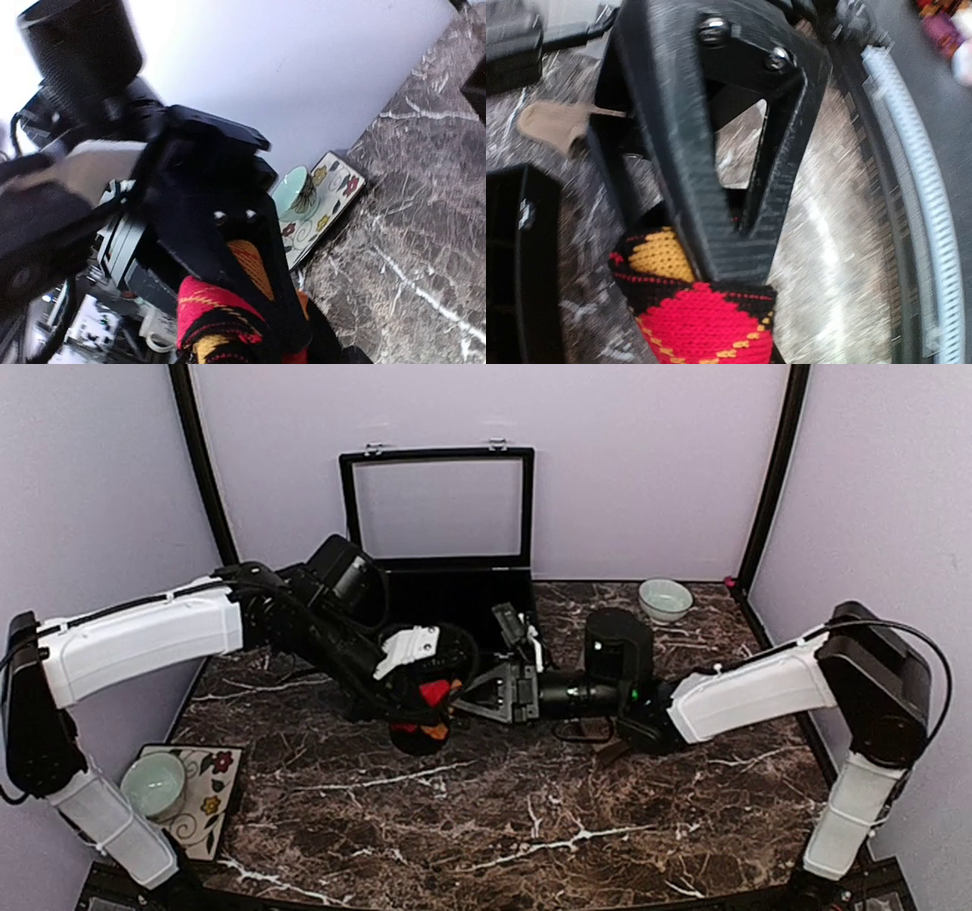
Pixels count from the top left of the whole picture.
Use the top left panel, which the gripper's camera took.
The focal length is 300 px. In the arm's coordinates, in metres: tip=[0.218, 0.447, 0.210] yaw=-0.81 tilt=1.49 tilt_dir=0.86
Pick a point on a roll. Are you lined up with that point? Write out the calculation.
Roll: at (210, 309)
Where the gripper would land if lowered straight down: (272, 361)
Offset right in the image ≈ 0.000 m
Offset up in the image ≈ 0.010 m
Image right, in the arm's axes = (cos(yaw), sin(yaw)) = (cos(-0.81), sin(-0.81)) = (0.689, -0.724)
Image up, in the arm's axes = (-sin(yaw), cos(yaw)) = (0.724, 0.689)
Move = offset right × image right + offset up × image up = 0.000 × (0.689, -0.724) + 0.010 × (0.724, 0.689) = (0.007, 0.007) m
Goal = tip + move = (0.218, 0.447) + (0.007, 0.007) = (0.225, 0.454) m
Distance to move = √(0.007² + 0.007²) = 0.010 m
Lined up (within 0.02 m)? 0.010 < 0.02, so yes
